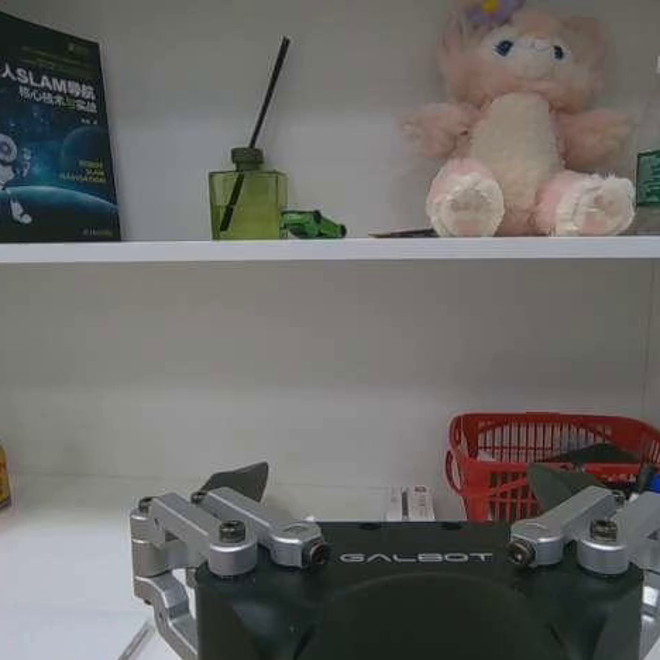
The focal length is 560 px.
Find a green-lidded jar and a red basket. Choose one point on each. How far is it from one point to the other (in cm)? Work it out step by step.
Green-lidded jar: at (260, 189), depth ≈ 69.3 cm
Red basket: at (495, 447), depth ≈ 74.6 cm
Offset across the image ≈ 45.2 cm
Depth offset = 74.6 − 69.3 = 5.3 cm
Total distance = √(offset across the image² + depth offset²) = √(45.2² + 5.3²) = 45.5 cm
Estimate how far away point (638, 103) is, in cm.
65.7
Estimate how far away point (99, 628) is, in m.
0.479
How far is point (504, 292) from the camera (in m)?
0.724
